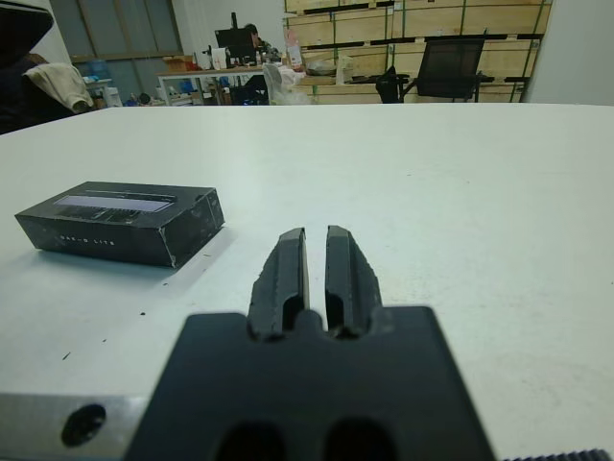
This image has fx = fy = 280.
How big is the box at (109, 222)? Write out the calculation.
True size ≈ 12.5 cm
Endpoints: (16, 218), (219, 228)
Size in pixels = sqrt((219 - 16)^2 + (228 - 218)^2) = 203 px
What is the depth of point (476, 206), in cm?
20.5
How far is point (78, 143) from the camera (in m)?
0.445
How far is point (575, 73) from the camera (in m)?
1.886
